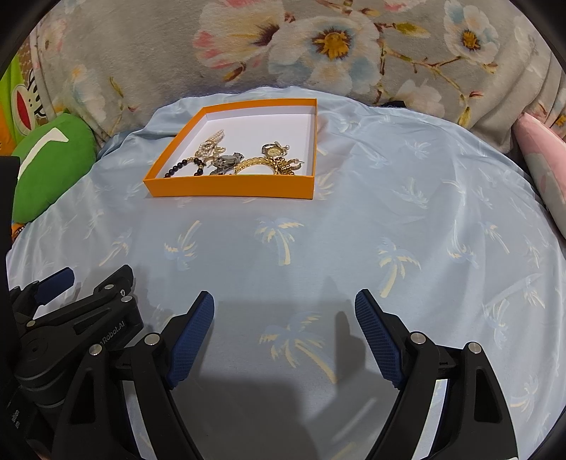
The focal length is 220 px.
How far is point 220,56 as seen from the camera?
0.295 metres

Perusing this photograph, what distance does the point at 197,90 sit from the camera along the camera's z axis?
360 millimetres

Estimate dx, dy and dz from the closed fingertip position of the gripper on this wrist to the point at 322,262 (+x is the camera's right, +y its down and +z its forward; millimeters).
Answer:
(28, -18, 36)

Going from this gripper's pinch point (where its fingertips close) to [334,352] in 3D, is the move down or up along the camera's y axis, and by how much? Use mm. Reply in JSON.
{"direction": "down", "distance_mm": 33}

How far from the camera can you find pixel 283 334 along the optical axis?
12.8 centimetres

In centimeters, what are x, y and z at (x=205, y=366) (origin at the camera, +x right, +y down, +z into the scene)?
(-4.8, 7.9, 11.2)

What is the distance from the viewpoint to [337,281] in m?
0.152

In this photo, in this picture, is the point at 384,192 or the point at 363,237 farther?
the point at 384,192

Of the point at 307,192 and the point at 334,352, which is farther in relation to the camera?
the point at 307,192

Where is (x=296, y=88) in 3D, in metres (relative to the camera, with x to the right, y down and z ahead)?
(0.022, -0.273, 0.333)

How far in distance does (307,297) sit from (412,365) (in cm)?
9.2

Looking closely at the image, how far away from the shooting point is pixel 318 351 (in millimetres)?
118

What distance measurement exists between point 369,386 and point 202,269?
0.146 m

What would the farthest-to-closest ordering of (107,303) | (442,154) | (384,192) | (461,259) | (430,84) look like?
(430,84), (442,154), (384,192), (461,259), (107,303)

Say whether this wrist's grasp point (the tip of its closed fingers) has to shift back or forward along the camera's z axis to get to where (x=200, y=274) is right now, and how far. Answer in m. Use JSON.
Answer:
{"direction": "forward", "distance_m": 0.033}

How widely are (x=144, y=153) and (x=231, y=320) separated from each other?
37.6 centimetres

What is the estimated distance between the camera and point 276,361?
4.53 inches

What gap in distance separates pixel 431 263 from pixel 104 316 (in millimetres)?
227

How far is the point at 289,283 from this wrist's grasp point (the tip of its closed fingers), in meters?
0.025

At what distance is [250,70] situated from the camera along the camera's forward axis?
1.087 ft

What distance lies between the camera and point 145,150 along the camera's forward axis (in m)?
0.338

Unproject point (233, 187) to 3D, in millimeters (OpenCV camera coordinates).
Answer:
(-53, -53, 218)

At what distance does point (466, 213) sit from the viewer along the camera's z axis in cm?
19.2

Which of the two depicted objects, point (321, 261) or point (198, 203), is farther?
point (198, 203)

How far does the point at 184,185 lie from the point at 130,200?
104 millimetres

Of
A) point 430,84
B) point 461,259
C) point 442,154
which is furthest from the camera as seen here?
point 430,84

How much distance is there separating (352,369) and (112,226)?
28.7cm
